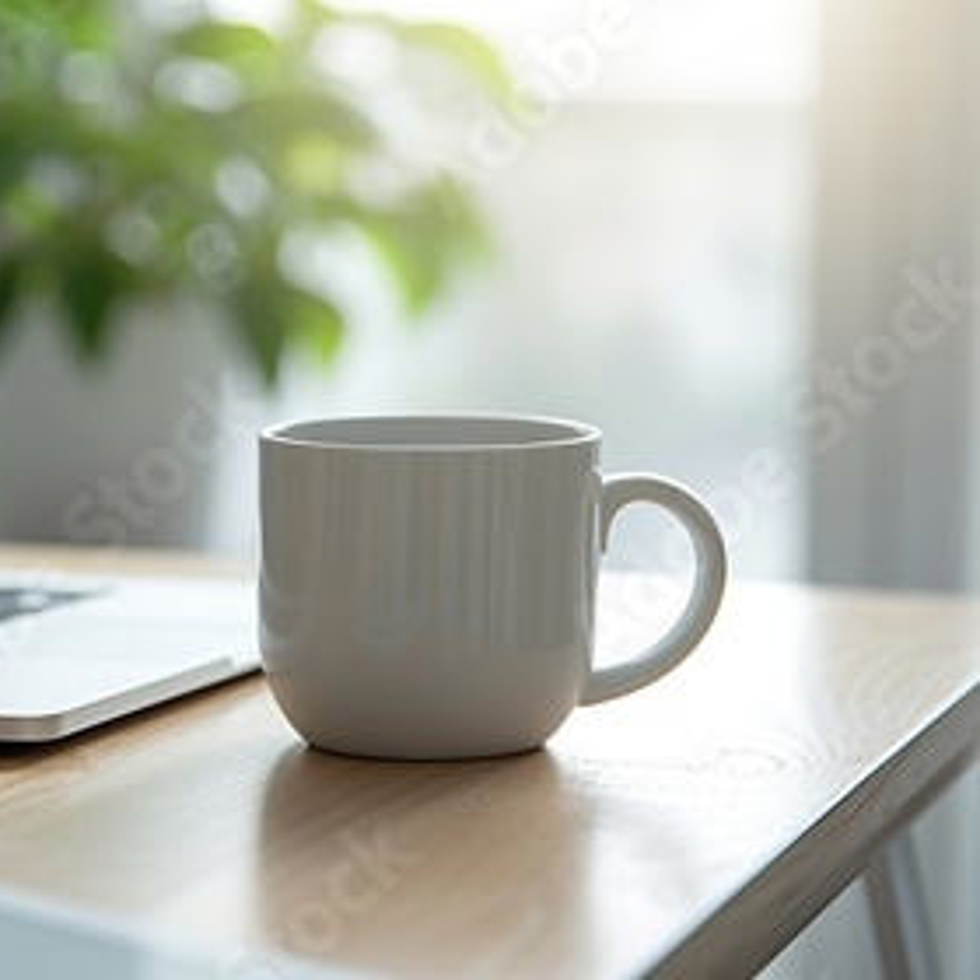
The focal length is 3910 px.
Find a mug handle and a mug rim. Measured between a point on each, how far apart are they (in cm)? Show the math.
Mug handle: pixel (701, 582), depth ≈ 98.5 cm
Mug rim: pixel (432, 432), depth ≈ 101.1 cm
Gap across the image ≈ 7.6 cm
Depth gap = 101.1 - 98.5 = 2.6 cm
Distance = √(gap across the image² + depth gap²) = √(7.6² + 2.6²) = 8.0 cm
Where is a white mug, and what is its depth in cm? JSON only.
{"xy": [449, 582], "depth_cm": 93.6}
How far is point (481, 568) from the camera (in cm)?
93.7
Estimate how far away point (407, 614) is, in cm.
93.8
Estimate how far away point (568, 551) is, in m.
0.948
